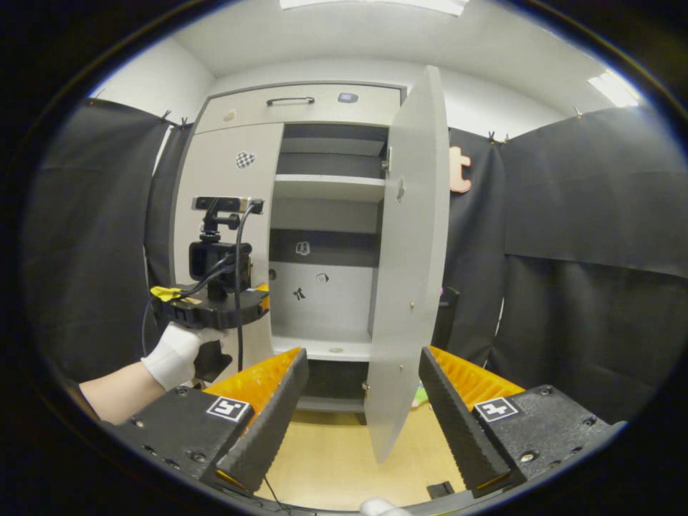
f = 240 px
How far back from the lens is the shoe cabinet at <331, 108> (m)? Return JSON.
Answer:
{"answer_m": 0.425}
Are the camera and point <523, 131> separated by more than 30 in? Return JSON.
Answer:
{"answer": true}
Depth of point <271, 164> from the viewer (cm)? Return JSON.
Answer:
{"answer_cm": 42.7}
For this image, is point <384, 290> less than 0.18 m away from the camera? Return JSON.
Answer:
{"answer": false}
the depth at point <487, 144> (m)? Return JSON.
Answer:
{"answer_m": 0.983}
